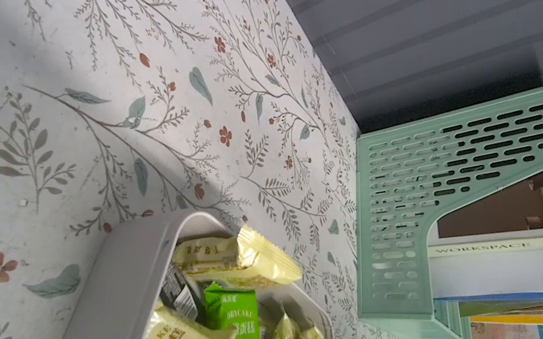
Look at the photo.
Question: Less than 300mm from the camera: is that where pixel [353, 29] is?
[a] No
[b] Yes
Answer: a

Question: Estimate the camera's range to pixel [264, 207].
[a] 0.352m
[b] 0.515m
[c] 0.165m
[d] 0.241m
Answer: a

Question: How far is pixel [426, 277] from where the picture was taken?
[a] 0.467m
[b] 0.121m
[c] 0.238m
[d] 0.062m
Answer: a

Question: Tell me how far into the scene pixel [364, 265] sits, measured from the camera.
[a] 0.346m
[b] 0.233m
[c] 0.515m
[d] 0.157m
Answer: c

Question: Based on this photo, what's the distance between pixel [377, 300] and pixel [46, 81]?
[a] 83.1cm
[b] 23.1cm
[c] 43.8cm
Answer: c

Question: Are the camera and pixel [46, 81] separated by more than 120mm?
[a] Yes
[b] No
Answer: a

